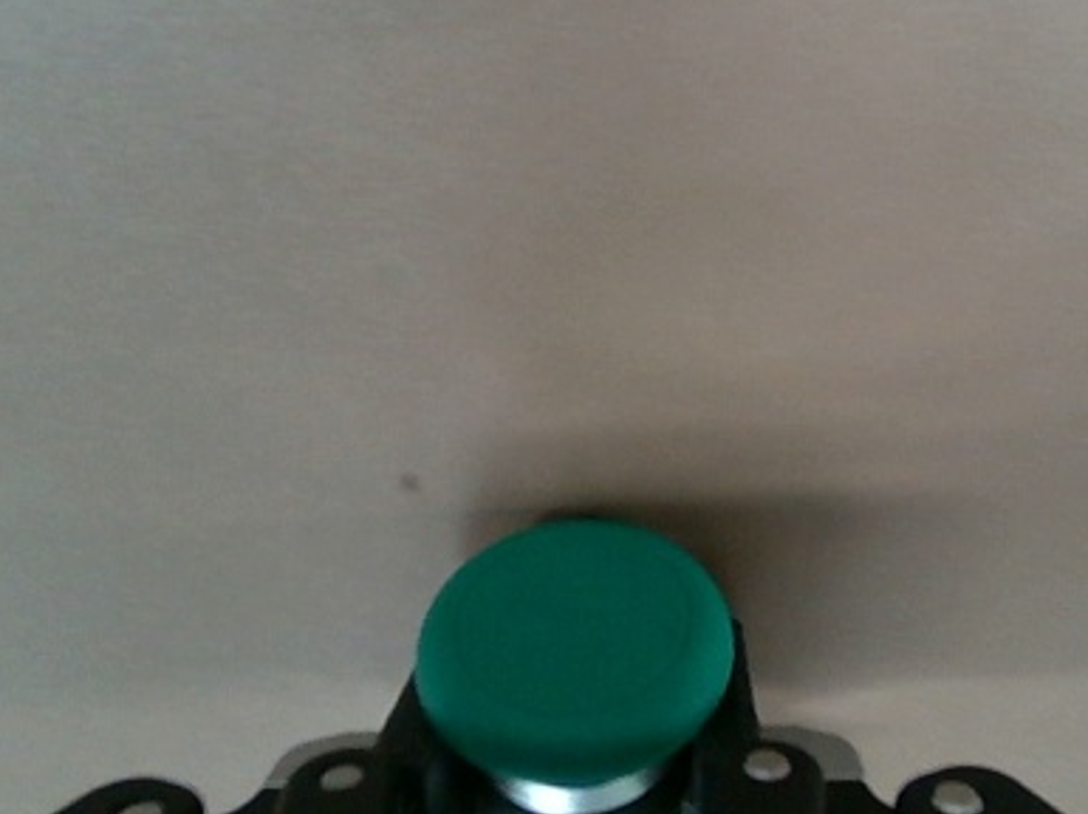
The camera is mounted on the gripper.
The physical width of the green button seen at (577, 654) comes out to 3.5 cm.
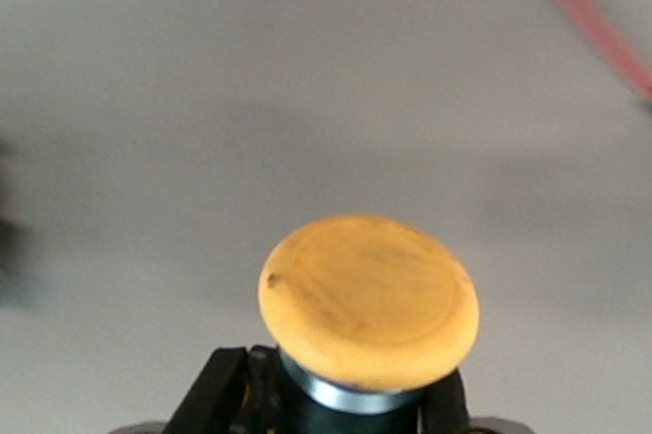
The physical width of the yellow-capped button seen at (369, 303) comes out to 3.8 cm.
